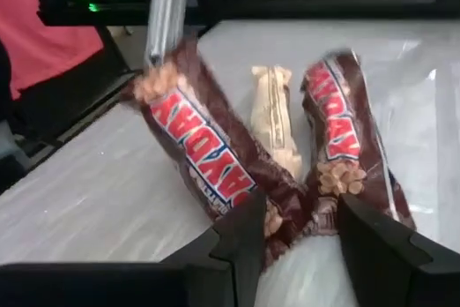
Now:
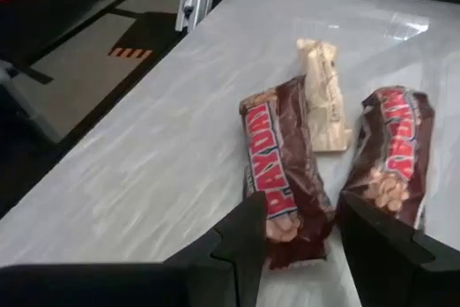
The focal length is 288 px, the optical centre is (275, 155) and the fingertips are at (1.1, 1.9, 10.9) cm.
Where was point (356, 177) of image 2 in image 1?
[312, 176]
